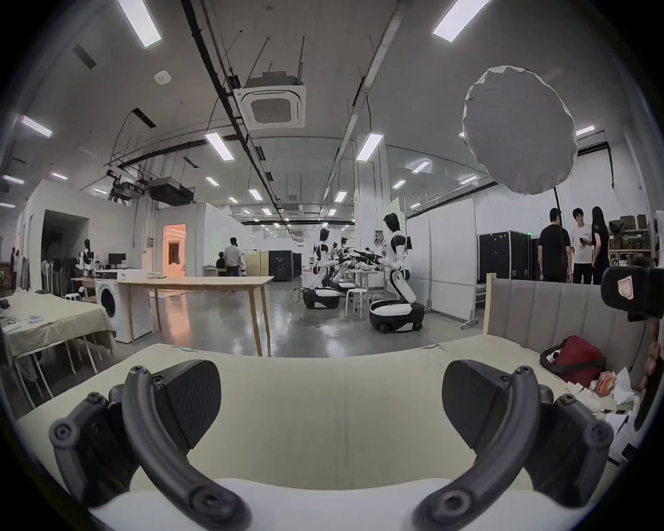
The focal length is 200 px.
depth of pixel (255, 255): 7.43 m
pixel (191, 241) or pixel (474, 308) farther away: pixel (191, 241)
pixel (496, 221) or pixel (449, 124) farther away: pixel (496, 221)
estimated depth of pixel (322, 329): 2.64 m
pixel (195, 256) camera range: 5.73 m
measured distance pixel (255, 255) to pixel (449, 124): 8.34 m
